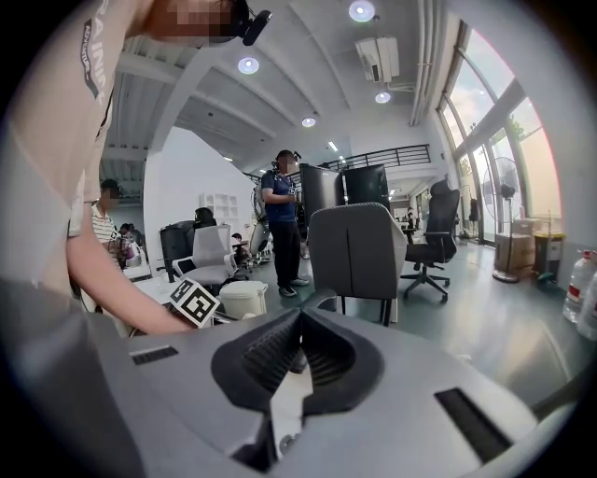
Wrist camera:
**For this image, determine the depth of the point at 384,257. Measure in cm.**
49.1 cm

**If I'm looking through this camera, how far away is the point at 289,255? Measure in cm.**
156.4 cm

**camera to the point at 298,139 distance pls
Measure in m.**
6.319 m

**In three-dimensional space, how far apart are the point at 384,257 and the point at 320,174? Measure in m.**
0.812 m

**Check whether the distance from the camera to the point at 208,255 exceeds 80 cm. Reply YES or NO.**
YES

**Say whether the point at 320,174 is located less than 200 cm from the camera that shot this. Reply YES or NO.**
YES

